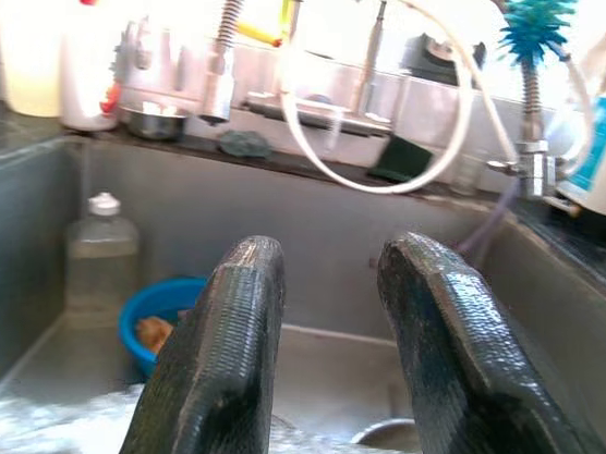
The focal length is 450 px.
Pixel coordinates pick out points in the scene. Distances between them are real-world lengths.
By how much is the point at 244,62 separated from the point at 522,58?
0.318m

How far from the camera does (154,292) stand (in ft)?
1.804

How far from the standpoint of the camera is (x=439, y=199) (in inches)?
21.51

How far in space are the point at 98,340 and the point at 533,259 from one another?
50.3 cm

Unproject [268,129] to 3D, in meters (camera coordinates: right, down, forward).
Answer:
(-0.044, -0.125, 0.554)

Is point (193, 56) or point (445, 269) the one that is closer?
point (445, 269)

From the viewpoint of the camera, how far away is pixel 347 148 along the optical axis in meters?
0.578

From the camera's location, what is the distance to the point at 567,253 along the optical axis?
42.9cm

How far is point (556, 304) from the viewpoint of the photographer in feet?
1.372

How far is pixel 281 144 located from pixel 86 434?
18.27 inches

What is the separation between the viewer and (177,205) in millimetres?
552

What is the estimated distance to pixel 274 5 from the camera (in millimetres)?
564

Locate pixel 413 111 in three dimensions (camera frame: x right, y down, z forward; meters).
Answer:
(0.145, -0.152, 0.569)

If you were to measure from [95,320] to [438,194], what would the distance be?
45.8 centimetres

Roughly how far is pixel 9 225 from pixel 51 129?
5.62 inches

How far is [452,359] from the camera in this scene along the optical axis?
6.2 cm

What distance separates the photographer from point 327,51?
55.6 centimetres

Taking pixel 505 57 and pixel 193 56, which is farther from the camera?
pixel 193 56

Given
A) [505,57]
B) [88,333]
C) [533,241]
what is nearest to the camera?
[505,57]

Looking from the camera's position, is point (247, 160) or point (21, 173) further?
point (247, 160)

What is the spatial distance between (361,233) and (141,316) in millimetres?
290

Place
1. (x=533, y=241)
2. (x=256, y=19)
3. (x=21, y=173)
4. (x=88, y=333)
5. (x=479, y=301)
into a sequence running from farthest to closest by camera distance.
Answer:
(x=256, y=19) → (x=88, y=333) → (x=533, y=241) → (x=21, y=173) → (x=479, y=301)

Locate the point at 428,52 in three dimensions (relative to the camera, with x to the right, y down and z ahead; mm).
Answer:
(171, -237, 587)
